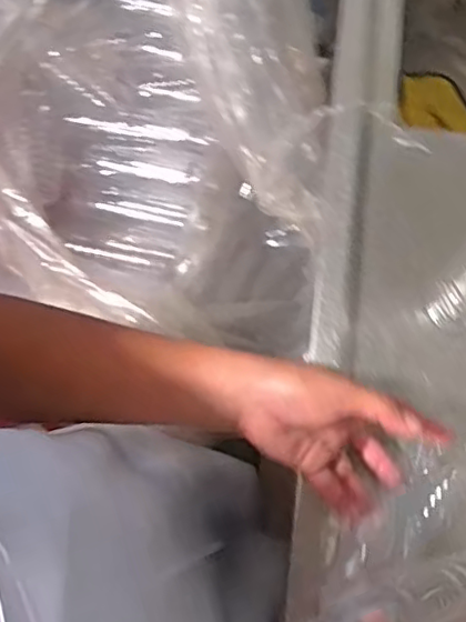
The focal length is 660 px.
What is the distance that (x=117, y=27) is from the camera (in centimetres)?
87.4

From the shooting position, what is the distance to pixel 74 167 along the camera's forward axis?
0.803 meters

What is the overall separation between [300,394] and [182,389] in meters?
0.076

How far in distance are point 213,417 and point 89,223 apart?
0.450 metres

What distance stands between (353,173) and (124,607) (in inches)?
17.09

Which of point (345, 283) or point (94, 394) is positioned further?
point (345, 283)

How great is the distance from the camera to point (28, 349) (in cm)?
43.1

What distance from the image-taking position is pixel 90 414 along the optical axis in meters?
0.466

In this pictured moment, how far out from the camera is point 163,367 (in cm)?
43.7

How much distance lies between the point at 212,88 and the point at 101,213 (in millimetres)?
207

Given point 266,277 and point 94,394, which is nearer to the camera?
point 94,394

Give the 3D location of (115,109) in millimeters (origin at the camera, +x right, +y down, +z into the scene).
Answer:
(-143, -246, 797)

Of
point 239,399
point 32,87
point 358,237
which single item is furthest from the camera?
point 32,87

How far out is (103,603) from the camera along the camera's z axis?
31.0 cm

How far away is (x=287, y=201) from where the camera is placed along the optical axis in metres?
0.681

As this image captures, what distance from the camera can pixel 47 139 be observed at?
81.3 centimetres

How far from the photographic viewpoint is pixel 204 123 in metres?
0.846

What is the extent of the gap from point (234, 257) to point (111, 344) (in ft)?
1.361

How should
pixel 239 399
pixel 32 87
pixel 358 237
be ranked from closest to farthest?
pixel 239 399 → pixel 358 237 → pixel 32 87

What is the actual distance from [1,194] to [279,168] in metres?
0.282

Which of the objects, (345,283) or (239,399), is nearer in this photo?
(239,399)

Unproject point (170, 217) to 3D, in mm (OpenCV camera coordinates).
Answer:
(-78, -119, 833)

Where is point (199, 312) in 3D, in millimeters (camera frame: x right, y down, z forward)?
(-36, 0, 741)
